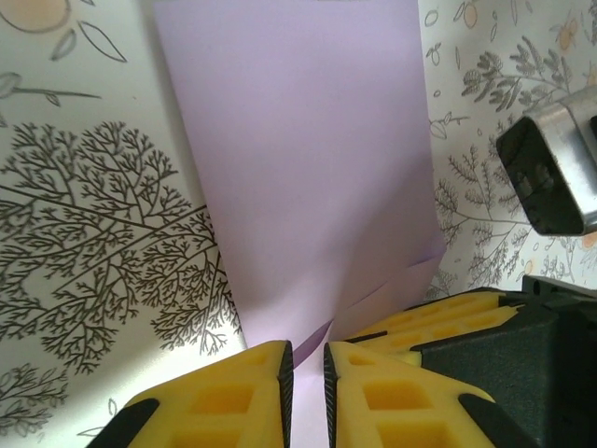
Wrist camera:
What's the distance between the surface at (186, 419) and the surface at (150, 333)?
0.044m.
What's the distance between the surface at (421, 231) and the surface at (280, 161)?
0.075m.
What's the distance between the surface at (265, 63) and the surface at (506, 213)?
0.155m.
